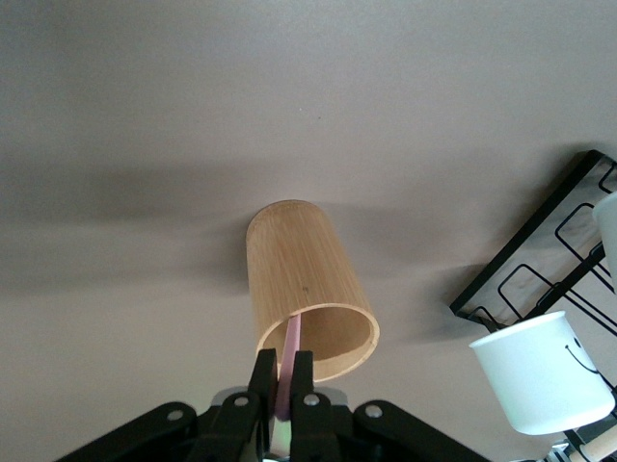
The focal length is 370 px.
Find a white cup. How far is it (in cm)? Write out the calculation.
Location: (540, 370)
Endpoints: (499, 400), (587, 355)
Apparent span = √((587 − 499)² + (400 − 355)²) = 99 px
Actual span ≈ 8.5 cm
Distance = focal length × actual span ÷ apparent span = 370 × 8.5 ÷ 99 = 31.8 cm
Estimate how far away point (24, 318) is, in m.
0.341
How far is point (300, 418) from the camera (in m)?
0.107
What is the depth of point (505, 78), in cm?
29.8
